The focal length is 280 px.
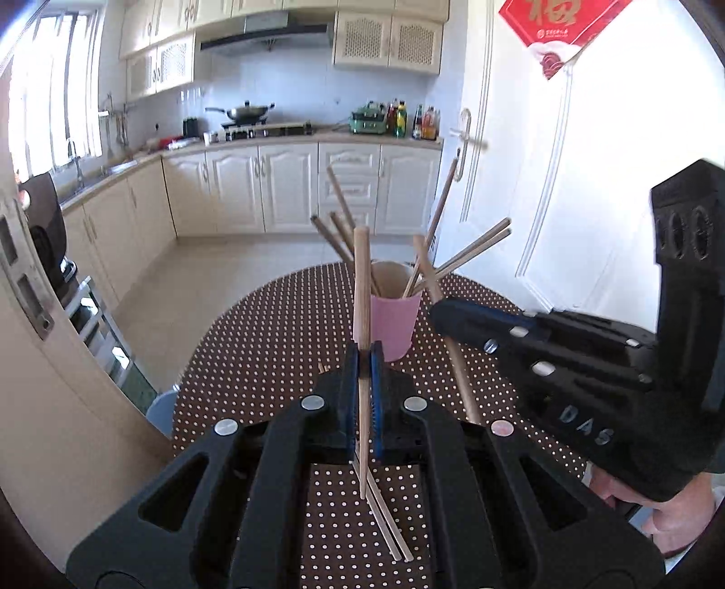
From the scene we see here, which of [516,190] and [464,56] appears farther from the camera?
[464,56]

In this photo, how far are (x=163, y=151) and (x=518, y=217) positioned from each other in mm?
2208

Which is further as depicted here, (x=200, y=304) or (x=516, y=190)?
(x=200, y=304)

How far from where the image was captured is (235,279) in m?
1.550

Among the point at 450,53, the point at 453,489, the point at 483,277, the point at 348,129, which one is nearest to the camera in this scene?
the point at 453,489

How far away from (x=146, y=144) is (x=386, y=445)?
2744 mm

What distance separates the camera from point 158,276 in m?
1.509

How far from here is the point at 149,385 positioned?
74.5 centimetres

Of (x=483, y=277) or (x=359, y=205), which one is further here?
(x=359, y=205)

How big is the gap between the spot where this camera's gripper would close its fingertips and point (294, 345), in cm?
25.6

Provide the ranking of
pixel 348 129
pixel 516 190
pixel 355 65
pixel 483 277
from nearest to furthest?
1. pixel 516 190
2. pixel 483 277
3. pixel 355 65
4. pixel 348 129

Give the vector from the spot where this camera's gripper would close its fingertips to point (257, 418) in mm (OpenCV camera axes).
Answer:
(-118, 117, 138)

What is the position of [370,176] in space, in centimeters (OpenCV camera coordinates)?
(4.4, -66.6, 169.9)

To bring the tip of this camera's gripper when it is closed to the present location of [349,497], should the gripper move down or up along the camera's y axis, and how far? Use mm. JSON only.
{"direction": "down", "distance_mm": 169}

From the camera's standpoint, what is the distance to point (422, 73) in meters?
1.651

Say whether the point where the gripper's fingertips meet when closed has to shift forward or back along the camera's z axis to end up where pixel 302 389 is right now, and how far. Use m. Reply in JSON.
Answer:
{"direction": "forward", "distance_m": 0.176}

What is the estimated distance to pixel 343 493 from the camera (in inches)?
8.32

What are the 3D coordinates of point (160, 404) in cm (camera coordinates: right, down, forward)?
(-63.0, 38.1, 63.7)

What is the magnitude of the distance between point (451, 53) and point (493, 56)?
1147 millimetres

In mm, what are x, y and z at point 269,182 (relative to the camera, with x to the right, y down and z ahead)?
(-615, -643, 1681)

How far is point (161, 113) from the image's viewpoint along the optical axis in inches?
64.37

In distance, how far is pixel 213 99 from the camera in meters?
1.666

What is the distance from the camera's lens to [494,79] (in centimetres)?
54.8

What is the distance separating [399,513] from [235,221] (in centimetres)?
199.2

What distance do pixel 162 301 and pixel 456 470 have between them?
5.759 feet

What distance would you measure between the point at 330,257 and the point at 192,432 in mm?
1597

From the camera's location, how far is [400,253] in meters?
1.864
